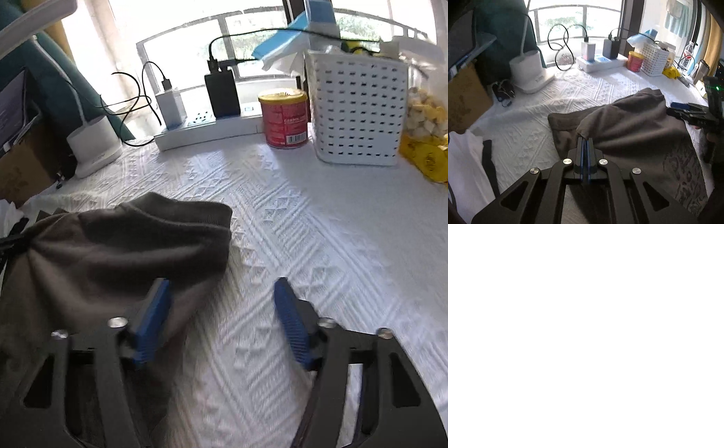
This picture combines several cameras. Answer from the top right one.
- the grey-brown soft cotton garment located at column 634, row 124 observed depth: 154 millimetres
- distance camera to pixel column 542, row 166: 132 millimetres
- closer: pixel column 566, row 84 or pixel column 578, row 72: Pixel column 566, row 84
